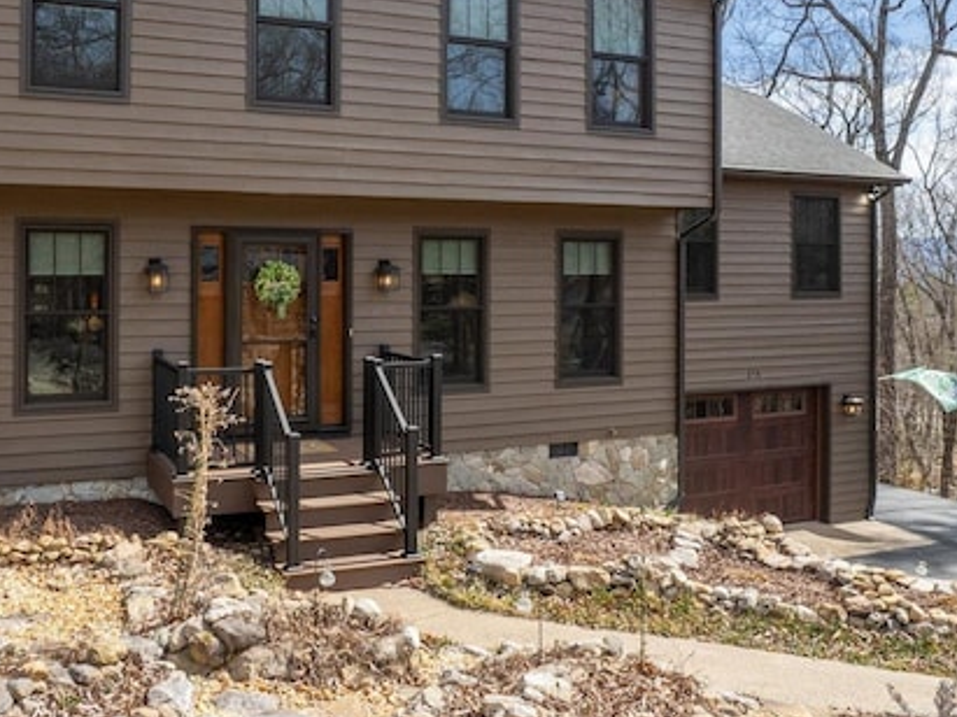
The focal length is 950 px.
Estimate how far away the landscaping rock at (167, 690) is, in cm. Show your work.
Edge pixels: (146, 693), (194, 693)
Actual size: about 21.9 cm
Size in pixels = 194 - 146 = 48 px
Depth = focal length * actual size / size in pixels = 950 * 21.9 / 48 = 433.4 cm
